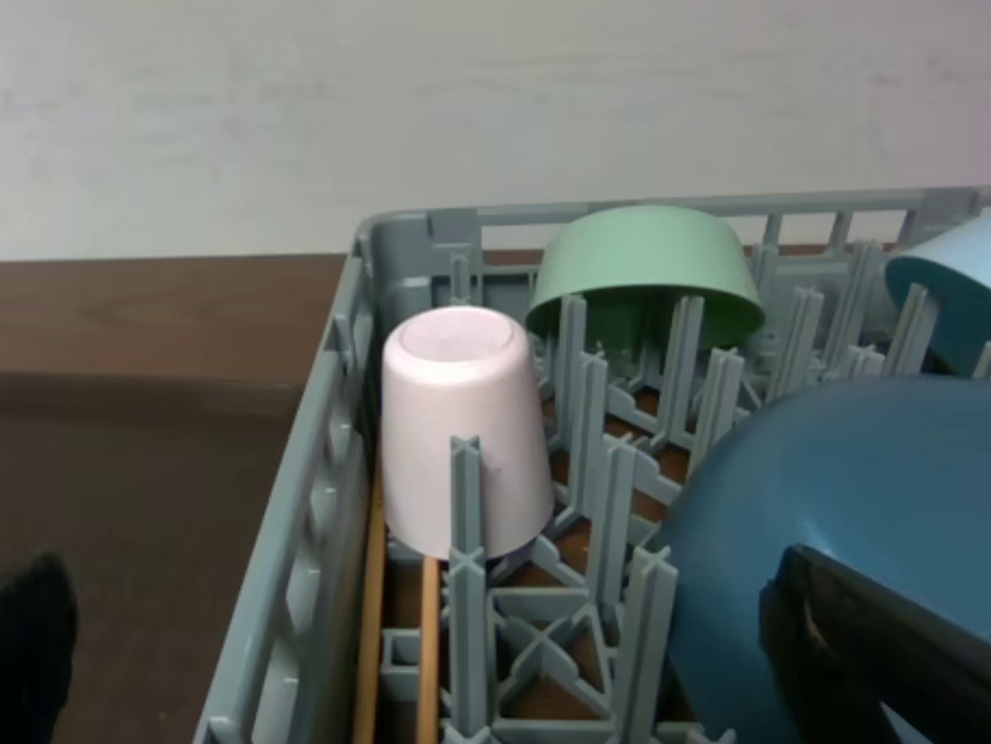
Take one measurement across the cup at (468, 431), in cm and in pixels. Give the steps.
Real size ≈ 6.4 cm
Endpoints: (381, 438), (543, 426)
Apparent size = √((543 − 381)² + (438 − 426)²) = 162 px
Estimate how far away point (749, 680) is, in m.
0.173
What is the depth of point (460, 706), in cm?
23.4
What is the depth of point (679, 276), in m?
0.310
